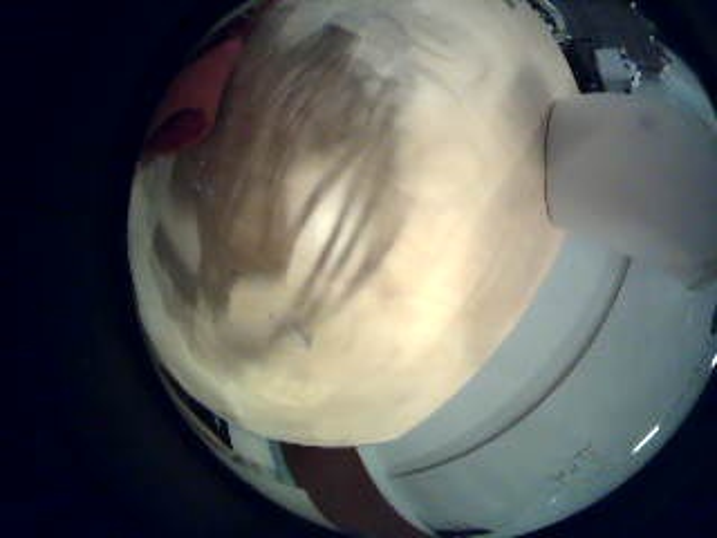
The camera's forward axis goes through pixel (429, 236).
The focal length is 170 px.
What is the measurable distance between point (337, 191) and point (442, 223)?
5.7 centimetres

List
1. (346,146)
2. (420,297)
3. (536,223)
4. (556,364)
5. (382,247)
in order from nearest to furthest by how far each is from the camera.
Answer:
(346,146) < (382,247) < (420,297) < (536,223) < (556,364)

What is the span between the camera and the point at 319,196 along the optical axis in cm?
6.1

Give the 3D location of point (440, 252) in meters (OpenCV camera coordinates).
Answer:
(0.006, 0.009, 0.102)

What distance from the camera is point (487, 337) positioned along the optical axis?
0.185 metres

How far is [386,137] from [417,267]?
0.071 metres

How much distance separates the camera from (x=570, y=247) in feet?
1.733

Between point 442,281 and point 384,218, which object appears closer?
point 384,218

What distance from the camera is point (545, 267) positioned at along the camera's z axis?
210mm

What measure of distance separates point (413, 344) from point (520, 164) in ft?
0.543

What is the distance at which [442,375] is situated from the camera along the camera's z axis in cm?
16.8

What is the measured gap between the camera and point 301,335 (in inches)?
2.85

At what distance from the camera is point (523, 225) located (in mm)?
142

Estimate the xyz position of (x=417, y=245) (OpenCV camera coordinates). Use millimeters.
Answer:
(-7, 5, 93)

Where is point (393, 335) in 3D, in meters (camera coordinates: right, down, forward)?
(-0.026, 0.069, 0.106)

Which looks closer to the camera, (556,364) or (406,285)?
(406,285)

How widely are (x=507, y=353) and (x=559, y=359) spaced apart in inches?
7.88

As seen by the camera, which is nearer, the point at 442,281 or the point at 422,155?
the point at 422,155

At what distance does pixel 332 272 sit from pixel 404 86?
0.095 meters

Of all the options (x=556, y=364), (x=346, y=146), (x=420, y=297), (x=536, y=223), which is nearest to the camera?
(x=346, y=146)

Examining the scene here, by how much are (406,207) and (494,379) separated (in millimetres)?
773

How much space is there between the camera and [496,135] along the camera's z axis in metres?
0.096

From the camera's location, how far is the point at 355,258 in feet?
0.254
